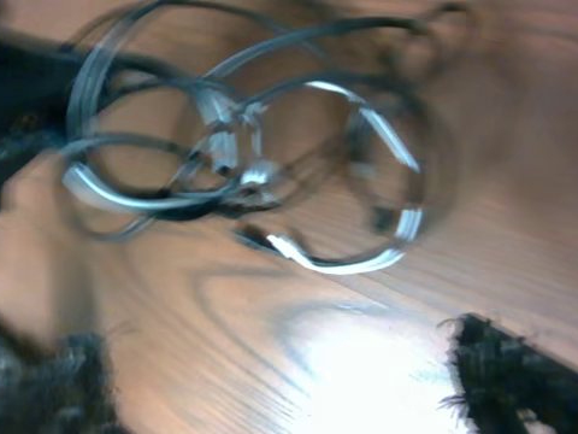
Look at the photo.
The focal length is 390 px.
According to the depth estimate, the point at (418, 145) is 10.8 in from the camera.
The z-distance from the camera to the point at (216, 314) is 13.3 in.
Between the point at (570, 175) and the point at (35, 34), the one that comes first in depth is the point at (570, 175).
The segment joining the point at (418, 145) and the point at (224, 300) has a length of 7.8 in.
